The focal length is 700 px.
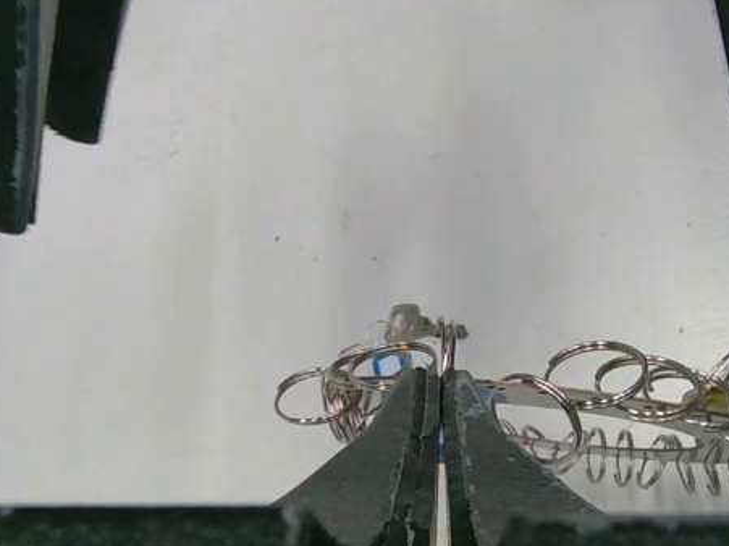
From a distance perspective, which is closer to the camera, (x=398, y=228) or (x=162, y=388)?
(x=398, y=228)

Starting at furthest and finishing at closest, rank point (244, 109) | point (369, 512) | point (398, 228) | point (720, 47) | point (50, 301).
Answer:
point (50, 301) > point (244, 109) > point (398, 228) > point (720, 47) > point (369, 512)

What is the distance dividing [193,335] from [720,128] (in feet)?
1.198

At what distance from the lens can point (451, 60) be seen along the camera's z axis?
1.453ft

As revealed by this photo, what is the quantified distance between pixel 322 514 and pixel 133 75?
661 mm

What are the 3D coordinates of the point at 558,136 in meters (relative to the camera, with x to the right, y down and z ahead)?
(0.107, -0.075, 0.379)

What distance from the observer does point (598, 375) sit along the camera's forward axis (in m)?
0.319

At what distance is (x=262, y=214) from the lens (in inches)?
19.87

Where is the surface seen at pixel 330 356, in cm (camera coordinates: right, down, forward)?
(-1.9, 5.1, 43.0)

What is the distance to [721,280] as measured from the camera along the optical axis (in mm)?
303

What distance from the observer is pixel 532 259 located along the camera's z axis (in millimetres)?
366

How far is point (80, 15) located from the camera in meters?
0.245

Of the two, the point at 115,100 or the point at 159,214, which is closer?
the point at 159,214

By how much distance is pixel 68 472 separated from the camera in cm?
55.2

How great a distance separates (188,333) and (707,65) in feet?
1.232

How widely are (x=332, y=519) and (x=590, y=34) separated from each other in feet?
1.233

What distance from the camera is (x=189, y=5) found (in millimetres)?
646

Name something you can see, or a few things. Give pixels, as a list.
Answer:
- keyring [637,386]
